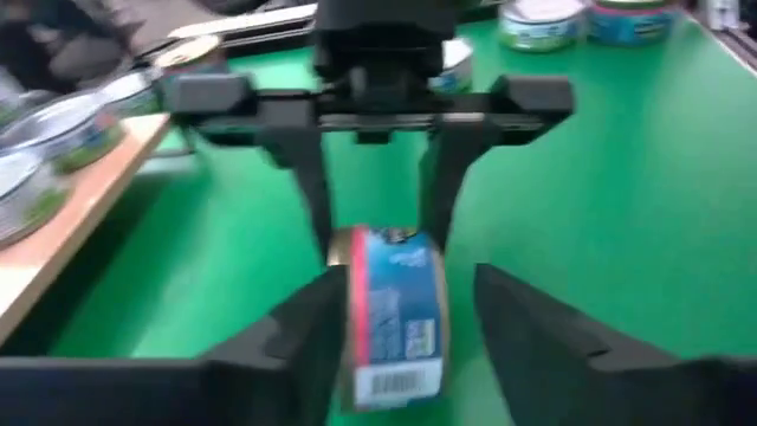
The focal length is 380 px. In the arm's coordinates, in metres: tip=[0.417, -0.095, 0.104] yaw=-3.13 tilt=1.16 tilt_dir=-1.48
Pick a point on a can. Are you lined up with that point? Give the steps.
Can: at (539, 23)
Where the gripper would land if it went straight down: (431, 352)
Offset right in the image: about 0.141 m
Offset up in the image: about 0.346 m
Image right, in the arm's axes = (cos(yaw), sin(yaw)) = (cos(-3.13), sin(-3.13)) = (-1.000, -0.012)
Image up, in the arm's axes = (-sin(yaw), cos(yaw)) = (0.012, -1.000)
Move = offset right * image right + offset up * image up = 0.141 * (-1.000, -0.012) + 0.346 * (0.012, -1.000) = (-0.137, -0.348) m
Target = tip + move = (0.417, -0.095) + (-0.137, -0.348) = (0.280, -0.443) m
Distance to move = sqrt((-0.137)^2 + (-0.348)^2) = 0.374 m
Lined up (within 0.02 m)? 0.374 >= 0.02, so no
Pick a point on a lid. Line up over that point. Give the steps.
Lid: at (19, 165)
Where the gripper would land if it went straight down: (431, 352)
Offset right in the image: about -0.286 m
Offset up in the image: about 0.162 m
Image right, in the arm's axes = (cos(yaw), sin(yaw)) = (cos(-3.13), sin(-3.13)) = (-1.000, -0.012)
Image up, in the arm's axes = (-sin(yaw), cos(yaw)) = (0.012, -1.000)
Move = offset right * image right + offset up * image up = -0.286 * (-1.000, -0.012) + 0.162 * (0.012, -1.000) = (0.288, -0.159) m
Target = tip + move = (0.417, -0.095) + (0.288, -0.159) = (0.705, -0.254) m
Distance to move = sqrt(0.288^2 + (-0.159)^2) = 0.329 m
Lined up already (within 0.02 m)? 0.329 >= 0.02, so no
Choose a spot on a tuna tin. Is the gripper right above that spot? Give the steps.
Tuna tin: at (69, 131)
Where the gripper would land if it went straight down: (431, 352)
Offset right in the image: about -0.276 m
Offset up in the image: about 0.206 m
Image right, in the arm's axes = (cos(yaw), sin(yaw)) = (cos(-3.13), sin(-3.13)) = (-1.000, -0.012)
Image up, in the arm's axes = (-sin(yaw), cos(yaw)) = (0.012, -1.000)
Move = offset right * image right + offset up * image up = -0.276 * (-1.000, -0.012) + 0.206 * (0.012, -1.000) = (0.278, -0.203) m
Target = tip + move = (0.417, -0.095) + (0.278, -0.203) = (0.695, -0.298) m
Distance to move = sqrt(0.278^2 + (-0.203)^2) = 0.344 m
Lined up (within 0.02 m)? 0.344 >= 0.02, so no
